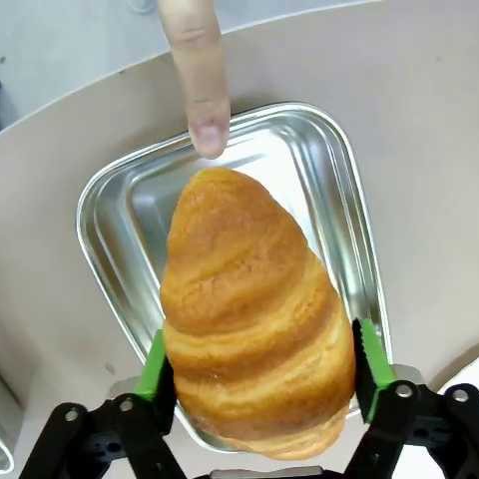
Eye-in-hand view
Operator: Give your best guess for how wide the bread is. I need it in centimeters. Number only.
Robot: 5.9
Operator: For this image, determine the depth of the bread. I need it in centimeters. Number only.
Robot: 10.2
